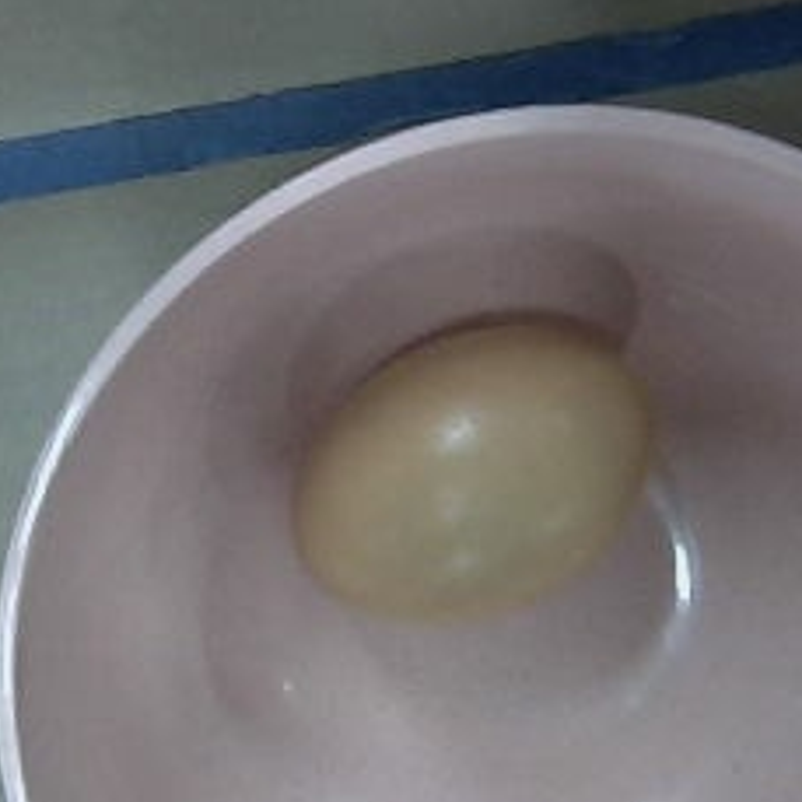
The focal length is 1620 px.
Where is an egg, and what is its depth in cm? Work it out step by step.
Pixel: (481, 467)
Opposite edges: (303, 559), (641, 390)
Span in the image = sqrt((641 - 303)**2 + (559 - 390)**2) = 378 px
Physical span ~ 5.9 cm
Depth = focal length * physical span / span in the image = 1620 * 5.9 / 378 = 25.3 cm
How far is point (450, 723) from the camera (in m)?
0.274
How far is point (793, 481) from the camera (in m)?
0.260
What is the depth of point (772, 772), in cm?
26.5
